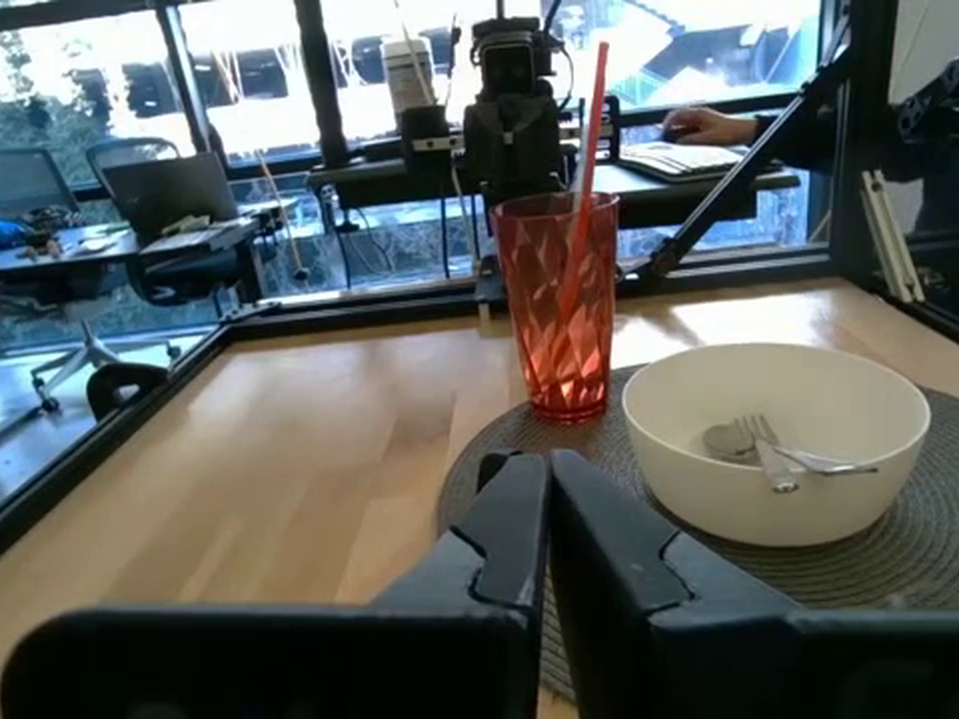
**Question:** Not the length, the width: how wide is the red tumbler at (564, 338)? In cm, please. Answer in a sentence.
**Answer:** The real-world width of the red tumbler at (564, 338) is close to 7.3 cm.

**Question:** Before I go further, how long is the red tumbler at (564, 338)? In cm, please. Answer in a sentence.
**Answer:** At its longest, the red tumbler at (564, 338) measures roughly 17.0 cm.

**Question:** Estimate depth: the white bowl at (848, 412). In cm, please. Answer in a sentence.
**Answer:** The white bowl at (848, 412) has a depth from the camera of 37.7 cm.

